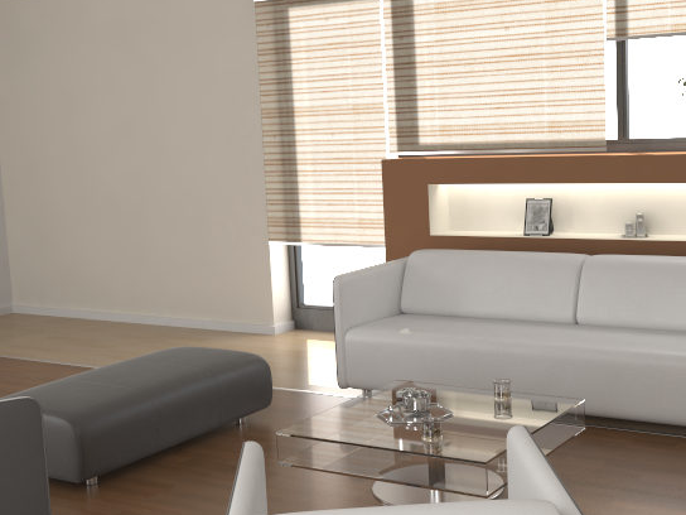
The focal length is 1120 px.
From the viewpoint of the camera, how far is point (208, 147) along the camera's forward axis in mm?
7890

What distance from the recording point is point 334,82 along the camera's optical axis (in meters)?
7.21

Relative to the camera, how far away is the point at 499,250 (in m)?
6.61

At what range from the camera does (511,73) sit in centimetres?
651

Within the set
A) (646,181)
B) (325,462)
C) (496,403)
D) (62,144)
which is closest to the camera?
(325,462)

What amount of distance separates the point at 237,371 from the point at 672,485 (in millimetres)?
2109

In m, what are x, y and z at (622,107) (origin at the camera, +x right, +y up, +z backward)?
(1.61, 0.86, -6.40)

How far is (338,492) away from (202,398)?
976mm

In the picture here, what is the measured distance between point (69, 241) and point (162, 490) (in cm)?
453

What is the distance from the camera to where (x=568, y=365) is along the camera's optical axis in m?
5.16

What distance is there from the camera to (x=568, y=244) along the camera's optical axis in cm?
637

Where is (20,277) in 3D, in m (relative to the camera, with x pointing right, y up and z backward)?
(-2.62, -0.16, -9.19)

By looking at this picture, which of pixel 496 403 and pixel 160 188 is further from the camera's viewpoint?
pixel 160 188

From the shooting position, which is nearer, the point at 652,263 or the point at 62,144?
the point at 652,263

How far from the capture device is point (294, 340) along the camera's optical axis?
297 inches

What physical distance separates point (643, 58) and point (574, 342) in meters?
1.99

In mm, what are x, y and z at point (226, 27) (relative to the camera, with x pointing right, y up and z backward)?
(-795, 1572, -7659)

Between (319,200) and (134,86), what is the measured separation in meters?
1.81

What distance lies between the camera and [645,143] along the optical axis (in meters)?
6.35

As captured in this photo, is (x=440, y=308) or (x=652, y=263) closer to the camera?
(x=652, y=263)

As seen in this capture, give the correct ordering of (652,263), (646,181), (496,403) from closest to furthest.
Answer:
(496,403)
(652,263)
(646,181)

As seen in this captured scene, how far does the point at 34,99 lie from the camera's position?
8812 mm

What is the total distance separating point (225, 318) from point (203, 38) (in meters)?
1.97
